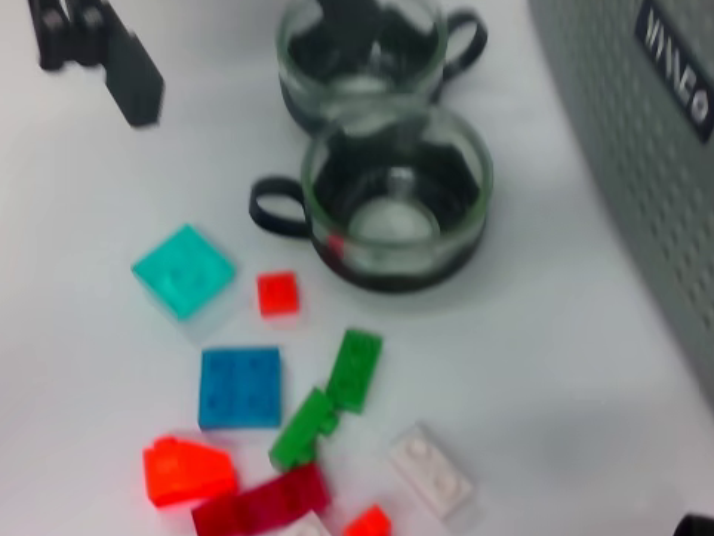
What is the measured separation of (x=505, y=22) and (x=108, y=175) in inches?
8.06

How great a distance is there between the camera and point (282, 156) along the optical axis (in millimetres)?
408

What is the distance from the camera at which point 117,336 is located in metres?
0.364

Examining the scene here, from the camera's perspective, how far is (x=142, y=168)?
40.6 cm

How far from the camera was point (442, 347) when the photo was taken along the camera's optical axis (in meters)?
0.359

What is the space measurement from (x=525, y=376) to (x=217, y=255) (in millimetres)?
134

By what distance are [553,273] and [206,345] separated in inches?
5.72

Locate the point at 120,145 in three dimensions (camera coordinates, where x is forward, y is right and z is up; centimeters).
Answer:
(41.2, -10.9, 5.7)

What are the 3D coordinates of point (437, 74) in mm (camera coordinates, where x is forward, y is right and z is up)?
(379, 34, 81)

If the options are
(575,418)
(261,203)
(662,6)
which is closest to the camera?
(662,6)

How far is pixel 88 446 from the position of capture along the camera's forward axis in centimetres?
34.0

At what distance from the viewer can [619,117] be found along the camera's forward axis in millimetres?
344

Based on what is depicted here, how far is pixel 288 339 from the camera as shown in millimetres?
362

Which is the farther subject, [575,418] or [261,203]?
[261,203]

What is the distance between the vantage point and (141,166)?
406 mm

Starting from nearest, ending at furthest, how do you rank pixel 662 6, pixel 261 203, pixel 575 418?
pixel 662 6 → pixel 575 418 → pixel 261 203

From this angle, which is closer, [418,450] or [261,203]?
[418,450]

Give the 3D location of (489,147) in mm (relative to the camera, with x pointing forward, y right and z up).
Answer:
(407, 60, 54)

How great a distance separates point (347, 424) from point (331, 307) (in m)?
0.051

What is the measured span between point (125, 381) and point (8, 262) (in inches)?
3.14

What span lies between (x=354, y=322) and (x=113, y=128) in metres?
0.153

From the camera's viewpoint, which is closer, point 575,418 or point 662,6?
point 662,6

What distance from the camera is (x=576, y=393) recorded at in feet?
1.141
